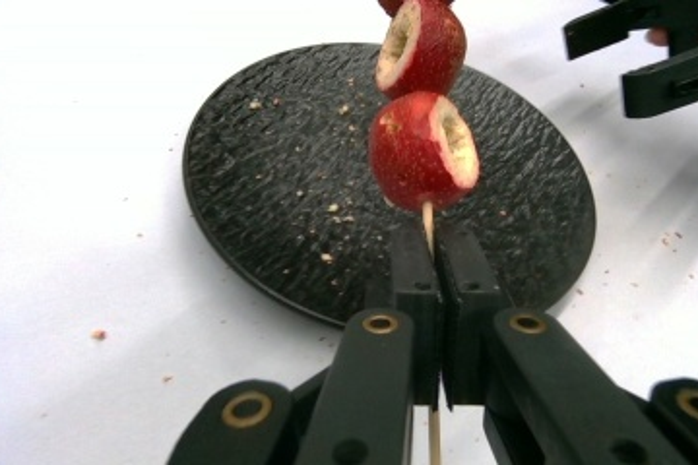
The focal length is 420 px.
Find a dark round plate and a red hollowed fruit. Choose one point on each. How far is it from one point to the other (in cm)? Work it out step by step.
Dark round plate: at (295, 217), depth: about 19.4 cm
Red hollowed fruit: at (423, 161), depth: about 9.1 cm
Gap in the image plane: about 5.0 cm
Depth gap = 19.4 - 9.1 = 10.3 cm
Distance = sqrt(gap in the image plane^2 + depth gap^2) = sqrt(5.0^2 + 10.3^2) = 11.4 cm
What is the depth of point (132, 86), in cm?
24.8
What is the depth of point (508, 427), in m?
0.071
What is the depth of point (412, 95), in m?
0.095
